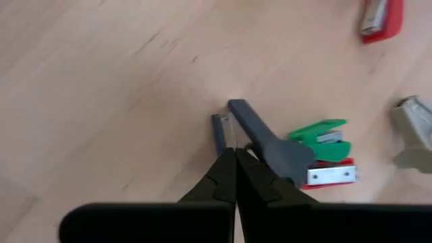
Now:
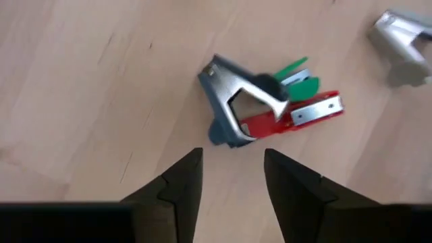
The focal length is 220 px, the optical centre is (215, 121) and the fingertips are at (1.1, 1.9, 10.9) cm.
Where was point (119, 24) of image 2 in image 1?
[167, 24]
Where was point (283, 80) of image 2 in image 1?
[317, 136]
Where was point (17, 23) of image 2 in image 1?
out of view
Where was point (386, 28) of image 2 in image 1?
[409, 112]
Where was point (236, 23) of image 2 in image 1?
[284, 66]
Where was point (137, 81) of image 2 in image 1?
[166, 94]
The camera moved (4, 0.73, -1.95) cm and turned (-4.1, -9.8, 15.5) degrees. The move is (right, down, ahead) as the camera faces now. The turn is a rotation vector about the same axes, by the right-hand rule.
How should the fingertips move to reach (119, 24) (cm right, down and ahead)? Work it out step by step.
Same point in image 1: (167, 24)
Lens distortion: small
Without the rotation = (167, 24) rotated by (4.1, 9.8, -15.5) degrees = (178, 20)
Parallax in x = 178 - 119 = 59 px
Pixels from centre = 178 - 215 = -37 px
Depth = (focal length · move right - pixels from centre · move ahead) / parallax = (220 · 4 - (-37) · (-1.95)) / 59 = (880 - 72.15) / 59 = 807.85 / 59 = 13.7 cm
Right of the camera = (x - centre x) · depth / focal length = (119 - 215) · 13.7 / 220 = -6.0 cm
Down from the camera = (y - centre y) · depth / focal length = (24 - 121) · 13.7 / 220 = -6.0 cm
Offset = (right, down, depth) - fingertips = (-6.0, -6.0, 13.7) - (1.1, 1.9, 10.9) = (-7.1, -7.9, 2.8) cm
Between the fingers? no
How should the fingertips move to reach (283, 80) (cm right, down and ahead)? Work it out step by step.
Same point in image 1: (317, 136)
Lens distortion: small
Without the rotation = (317, 136) rotated by (4.1, 9.8, -15.5) degrees = (365, 85)
Parallax in x = 365 - 283 = 82 px
Pixels from centre = 365 - 215 = 150 px
Depth = (focal length · move right - pixels from centre · move ahead) / parallax = (220 · 4 - 150 · (-1.95)) / 82 = (880 - (-292.5)) / 82 = 1172.5 / 82 = 14.3 cm
Right of the camera = (x - centre x) · depth / focal length = (283 - 215) · 14.3 / 220 = 4.4 cm
Down from the camera = (y - centre y) · depth / focal length = (80 - 121) · 14.3 / 220 = -2.7 cm
Offset = (right, down, depth) - fingertips = (4.4, -2.7, 14.3) - (1.1, 1.9, 10.9) = (3.3, -4.6, 3.4) cm
Between the fingers? no
